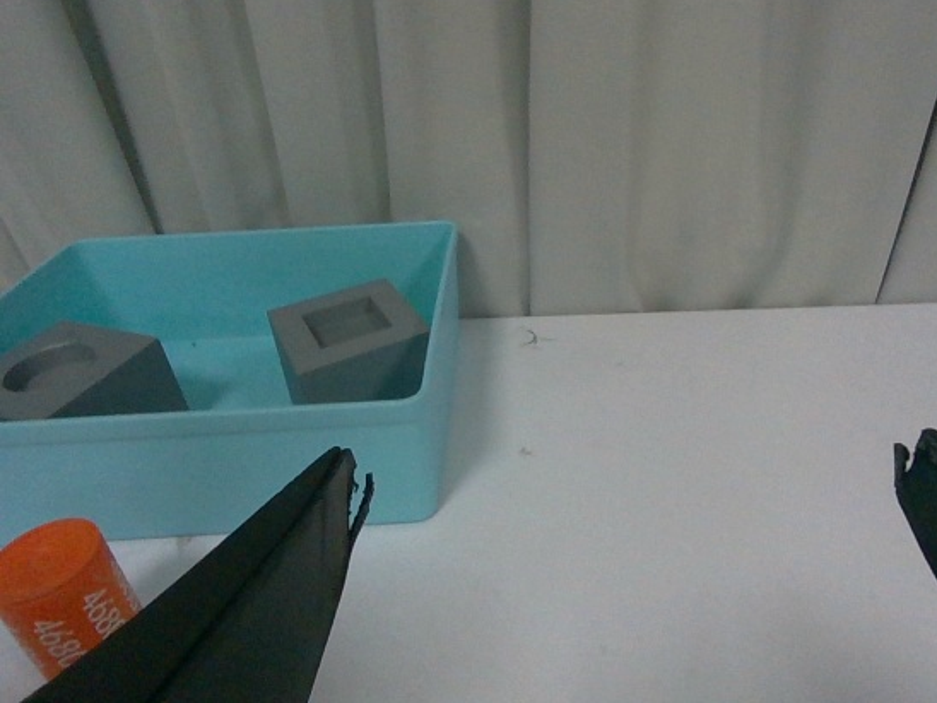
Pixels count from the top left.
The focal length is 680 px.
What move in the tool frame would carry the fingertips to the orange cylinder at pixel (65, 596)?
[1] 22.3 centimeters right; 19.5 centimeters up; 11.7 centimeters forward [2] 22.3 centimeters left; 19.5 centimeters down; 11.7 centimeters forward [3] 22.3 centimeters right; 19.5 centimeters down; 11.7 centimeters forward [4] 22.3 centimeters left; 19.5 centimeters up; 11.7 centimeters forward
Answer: 2
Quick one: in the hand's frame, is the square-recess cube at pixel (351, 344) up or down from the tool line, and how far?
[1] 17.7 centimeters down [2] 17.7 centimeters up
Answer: 1
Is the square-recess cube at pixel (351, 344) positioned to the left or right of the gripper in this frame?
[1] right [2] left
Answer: 2
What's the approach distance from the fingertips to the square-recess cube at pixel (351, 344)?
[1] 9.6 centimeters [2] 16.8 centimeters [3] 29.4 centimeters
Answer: 3
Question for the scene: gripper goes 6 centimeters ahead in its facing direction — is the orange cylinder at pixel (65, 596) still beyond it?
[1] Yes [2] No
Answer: 1
